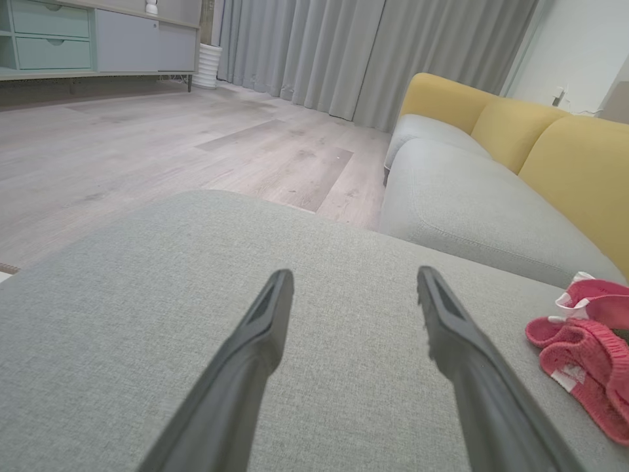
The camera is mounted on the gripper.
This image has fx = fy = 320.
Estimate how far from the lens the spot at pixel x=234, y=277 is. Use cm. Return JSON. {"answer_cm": 32.0}
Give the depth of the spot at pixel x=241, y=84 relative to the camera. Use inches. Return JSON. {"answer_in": 153.3}
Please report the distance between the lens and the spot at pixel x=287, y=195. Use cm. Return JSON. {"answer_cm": 147.5}
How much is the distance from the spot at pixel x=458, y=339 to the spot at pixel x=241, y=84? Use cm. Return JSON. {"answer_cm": 430.9}
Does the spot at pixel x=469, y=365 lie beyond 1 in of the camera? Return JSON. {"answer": true}
